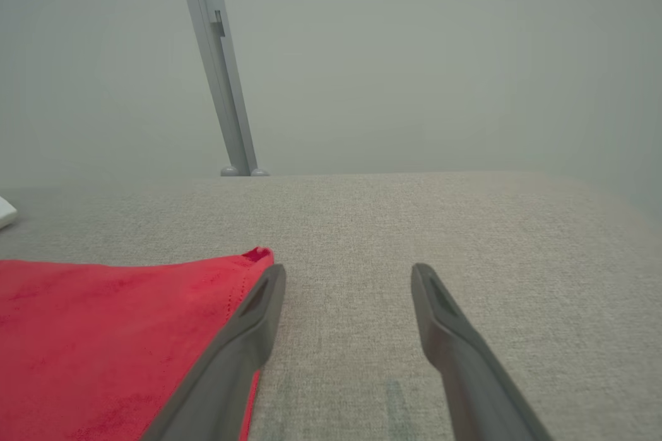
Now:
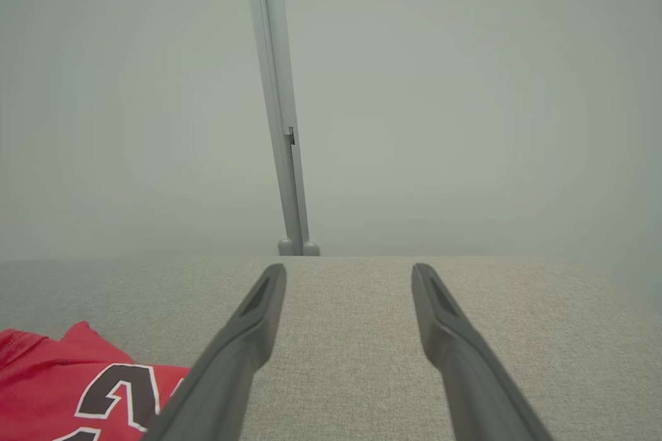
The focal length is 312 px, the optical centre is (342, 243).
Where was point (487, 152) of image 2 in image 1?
[468, 49]
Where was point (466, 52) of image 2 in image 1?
out of view
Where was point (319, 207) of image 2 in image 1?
[265, 124]
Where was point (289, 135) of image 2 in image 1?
[217, 24]
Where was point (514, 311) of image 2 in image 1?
[501, 229]
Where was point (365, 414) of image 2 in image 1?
[278, 381]
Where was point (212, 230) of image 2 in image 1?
[139, 159]
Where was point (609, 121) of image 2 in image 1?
[614, 9]
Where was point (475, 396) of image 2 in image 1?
on the gripper
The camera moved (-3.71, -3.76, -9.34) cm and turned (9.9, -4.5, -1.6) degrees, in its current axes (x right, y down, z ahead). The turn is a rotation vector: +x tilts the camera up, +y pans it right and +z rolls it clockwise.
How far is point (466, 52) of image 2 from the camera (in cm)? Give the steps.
In image 1: out of view, so can't triangulate
Depth ≈ 53.6 cm
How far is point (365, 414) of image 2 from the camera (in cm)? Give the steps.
In image 1: (278, 381)
Lens distortion: small
With the camera's turn undone = (278, 381) rotated by (-9.9, 4.5, 1.6) degrees = (293, 447)
Shift in x = 293 - 365 = -72 px
Pixels from centre = 293 - 342 = -49 px
Depth = (focal length · move right - pixels from centre · move ahead) / shift = (312 · (-3.71) - (-49) · (-9.34)) / (-72) = (-1157.52 - 457.66) / (-72) = -1615.18 / (-72) = 22.4 cm
